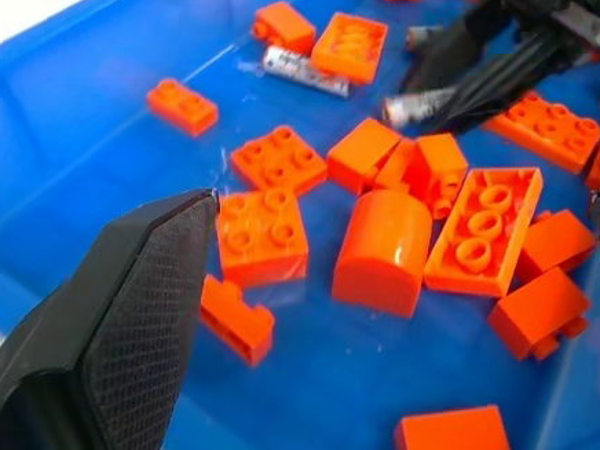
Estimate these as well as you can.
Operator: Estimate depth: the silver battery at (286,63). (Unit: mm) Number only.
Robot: 268
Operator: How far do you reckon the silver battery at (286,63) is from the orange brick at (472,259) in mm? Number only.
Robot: 136
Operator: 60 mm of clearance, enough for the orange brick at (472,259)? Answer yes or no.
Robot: yes
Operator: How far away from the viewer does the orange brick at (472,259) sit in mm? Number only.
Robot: 195
